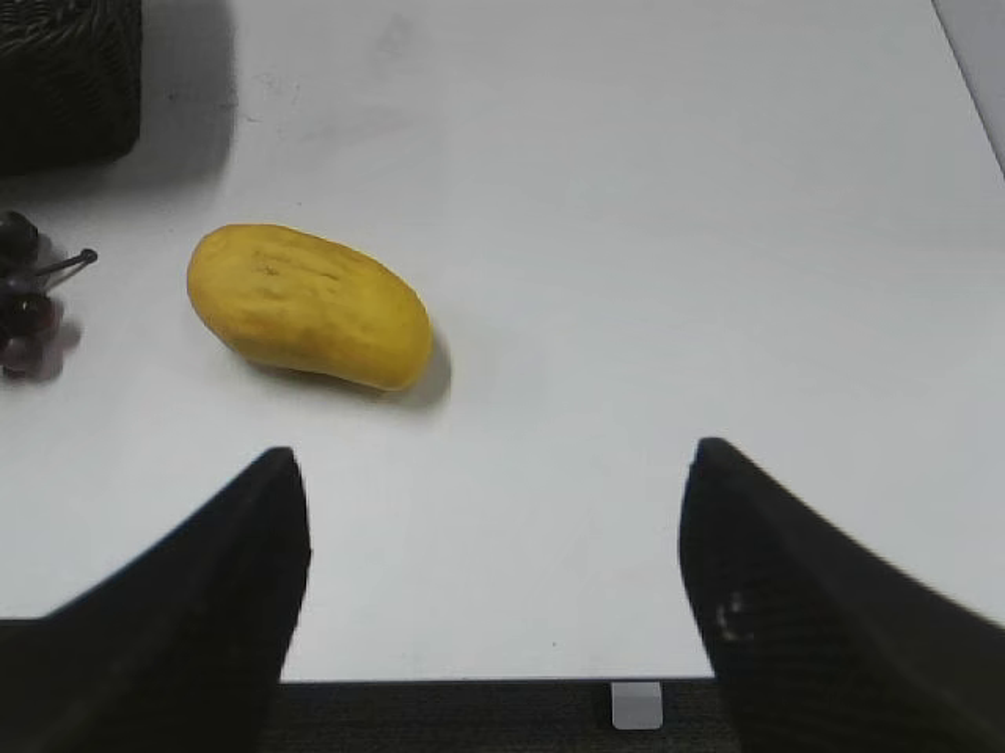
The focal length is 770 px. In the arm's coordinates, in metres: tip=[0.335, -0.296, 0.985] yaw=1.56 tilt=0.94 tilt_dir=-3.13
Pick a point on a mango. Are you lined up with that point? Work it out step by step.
Mango: pixel (306, 306)
Spot straight below the gripper: (504, 670)
Gap right in the picture ≈ -0.077 m
Gap up in the picture ≈ 0.133 m
Picture right, in the arm's axes = (cos(yaw), sin(yaw)) = (cos(1.56), sin(1.56)) = (0.011, 1.000)
Picture up, in the arm's axes = (-sin(yaw), cos(yaw)) = (-1.000, 0.011)
Move = gap right × picture right + gap up × picture up = -0.077 × (0.011, 1.000) + 0.133 × (-1.000, 0.011) = (-0.134, -0.076) m
Target = tip + move = (0.335, -0.296) + (-0.134, -0.076) = (0.201, -0.372) m
Distance to move = √((-0.134)² + (-0.076)²) = 0.154 m
Lined up (within 0.02 m)? 0.154 ≥ 0.02, so no
